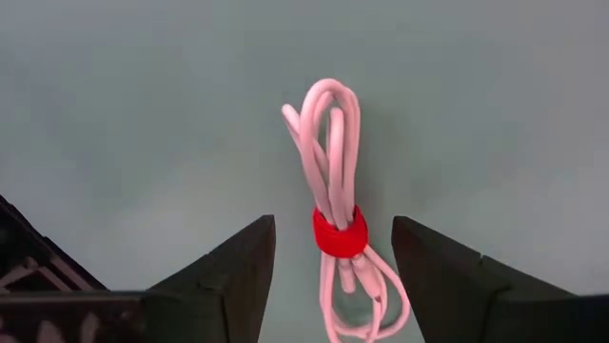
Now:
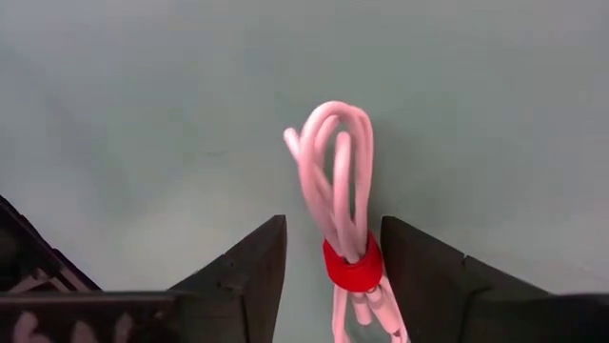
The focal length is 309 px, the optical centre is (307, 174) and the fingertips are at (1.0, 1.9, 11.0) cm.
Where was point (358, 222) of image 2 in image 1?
[347, 190]
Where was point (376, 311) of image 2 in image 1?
[360, 276]
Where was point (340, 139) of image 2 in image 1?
[333, 114]
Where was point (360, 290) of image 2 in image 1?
[345, 256]
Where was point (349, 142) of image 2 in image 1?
[342, 117]
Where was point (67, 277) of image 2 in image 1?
[57, 266]
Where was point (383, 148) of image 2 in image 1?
[370, 128]
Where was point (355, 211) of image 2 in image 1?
[344, 180]
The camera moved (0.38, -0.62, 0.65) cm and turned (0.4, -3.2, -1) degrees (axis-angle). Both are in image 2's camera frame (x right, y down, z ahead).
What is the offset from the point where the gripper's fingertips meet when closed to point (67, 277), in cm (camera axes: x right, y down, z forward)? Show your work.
Same point in image 1: (57, 266)
Lens distortion: small
Corrected for the turn = (57, 266) rotated by (-0.4, 3.2, 1) degrees = (82, 260)
Shift in y = 260 - 277 = -17 px
Pixels from centre = 260 - 174 = 86 px
Depth = (focal length × move down - pixels from centre × move ahead) / shift = (309 × (-0.62) - 86 × 0.65) / (-17) = (-191.58 - 55.9) / (-17) = -247.48 / (-17) = 14.6 cm
Right of the camera ≈ -11.5 cm
Down from the camera ≈ 5.0 cm
Offset = (right, down, depth) - fingertips = (-11.5, 5.0, 14.6) - (1.0, 1.9, 11.0) = (-12.5, 3.1, 3.6) cm
Would closing now pinch that exact spot? no
